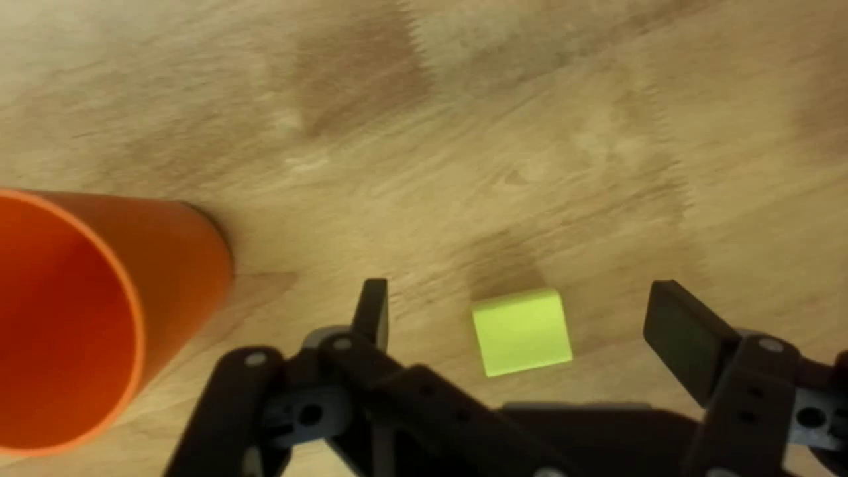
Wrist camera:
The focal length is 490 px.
will need to grip the yellow-green cube, how wide is it
I need it in inches. Number only.
Answer: 1.3
How far is the yellow-green cube near (523, 334) from the orange cup near (179, 252) in inches? Number only.
Answer: 5.0
